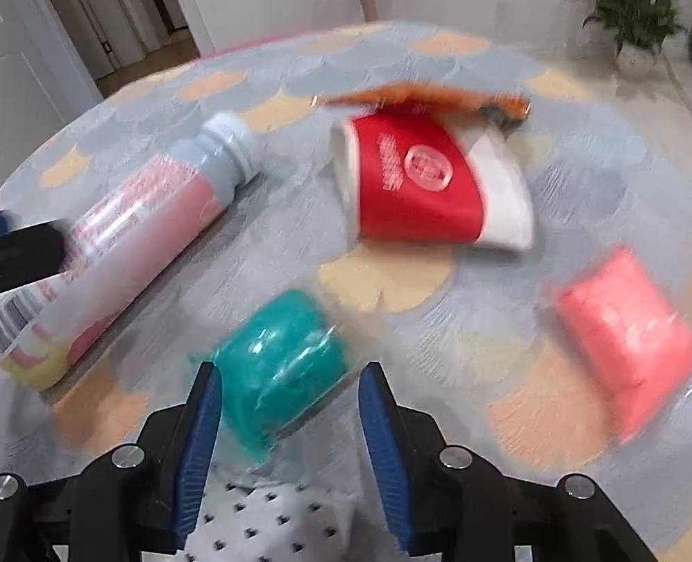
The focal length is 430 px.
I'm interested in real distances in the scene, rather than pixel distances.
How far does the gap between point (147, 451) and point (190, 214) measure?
0.442ft

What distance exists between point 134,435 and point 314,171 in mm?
160

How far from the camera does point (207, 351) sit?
0.573 ft

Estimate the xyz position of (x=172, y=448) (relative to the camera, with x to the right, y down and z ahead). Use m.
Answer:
(-0.035, 0.035, 0.078)

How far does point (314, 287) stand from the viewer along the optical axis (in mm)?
184

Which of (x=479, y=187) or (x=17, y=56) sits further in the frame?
(x=17, y=56)

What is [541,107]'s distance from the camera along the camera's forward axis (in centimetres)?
22.3

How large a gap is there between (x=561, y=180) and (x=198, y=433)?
19.1 centimetres

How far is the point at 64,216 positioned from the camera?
0.26 meters

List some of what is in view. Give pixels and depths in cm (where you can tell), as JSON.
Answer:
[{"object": "pink packet", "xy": [627, 336], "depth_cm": 11.9}, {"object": "teal cup", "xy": [284, 370], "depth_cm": 13.4}, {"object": "potted plant", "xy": [634, 10]}, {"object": "orange wrapper", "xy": [433, 98], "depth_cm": 17.3}]

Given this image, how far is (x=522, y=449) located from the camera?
0.426ft

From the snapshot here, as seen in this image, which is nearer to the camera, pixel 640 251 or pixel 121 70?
pixel 640 251

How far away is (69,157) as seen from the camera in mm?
305

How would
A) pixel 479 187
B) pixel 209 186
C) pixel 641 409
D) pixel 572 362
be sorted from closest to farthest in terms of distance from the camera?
pixel 641 409 → pixel 572 362 → pixel 479 187 → pixel 209 186

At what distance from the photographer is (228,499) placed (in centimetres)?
12.3

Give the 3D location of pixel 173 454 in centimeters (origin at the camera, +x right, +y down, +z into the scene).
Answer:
(-3.4, 3.6, 7.7)

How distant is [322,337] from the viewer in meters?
0.14

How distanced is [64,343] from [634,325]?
22.2cm
